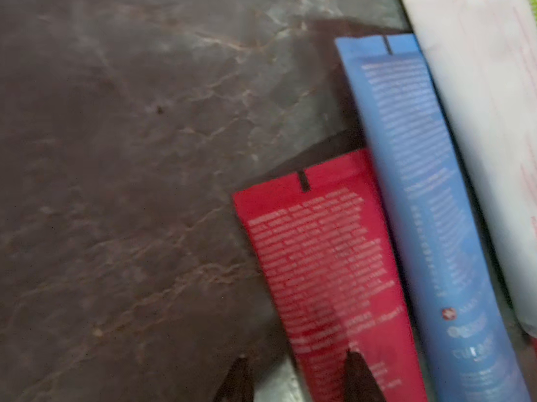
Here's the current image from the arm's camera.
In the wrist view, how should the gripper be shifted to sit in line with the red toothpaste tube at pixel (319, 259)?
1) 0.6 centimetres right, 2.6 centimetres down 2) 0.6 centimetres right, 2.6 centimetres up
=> 2) 0.6 centimetres right, 2.6 centimetres up
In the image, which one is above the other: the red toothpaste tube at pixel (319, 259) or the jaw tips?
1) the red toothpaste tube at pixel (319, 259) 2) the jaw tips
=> 1) the red toothpaste tube at pixel (319, 259)
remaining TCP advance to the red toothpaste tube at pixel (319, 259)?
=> 1.5 centimetres.
